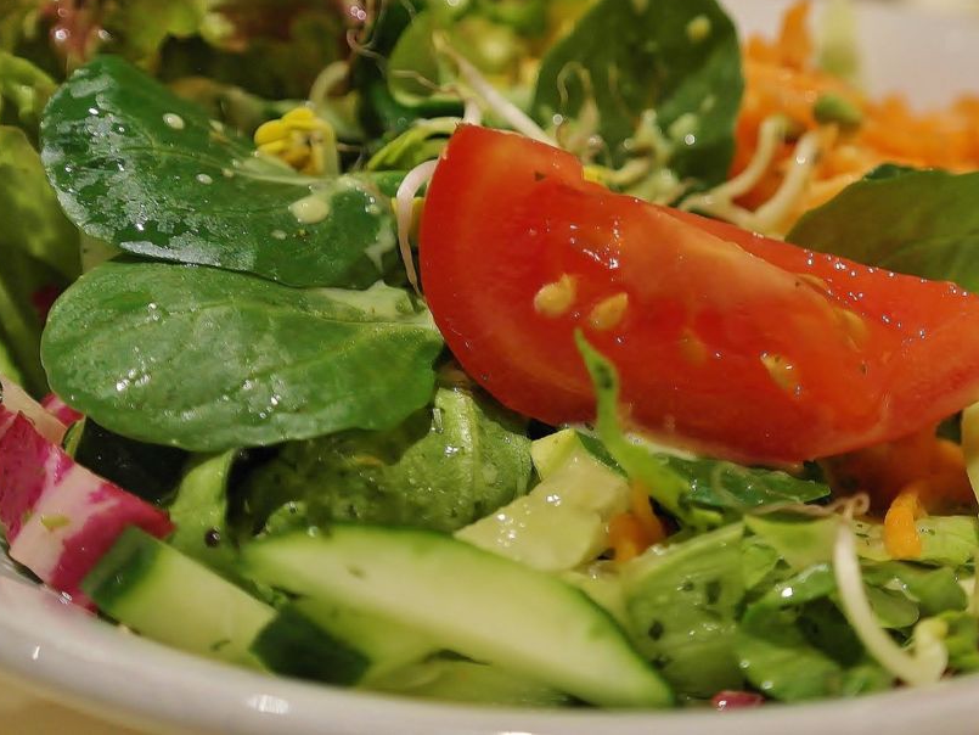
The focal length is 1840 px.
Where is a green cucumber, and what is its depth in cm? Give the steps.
Pixel: (463, 606)
Endpoints: (255, 540), (668, 686)
Apparent size = √((668 − 255)² + (686 − 540)²) = 438 px
Real size ≈ 3.9 cm
Distance = focal length × real size / apparent size = 1840 × 3.9 / 438 = 16.4 cm
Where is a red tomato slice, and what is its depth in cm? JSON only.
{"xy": [690, 312], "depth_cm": 18.4}
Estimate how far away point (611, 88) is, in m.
0.243
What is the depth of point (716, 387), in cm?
18.3
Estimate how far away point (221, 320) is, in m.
0.181
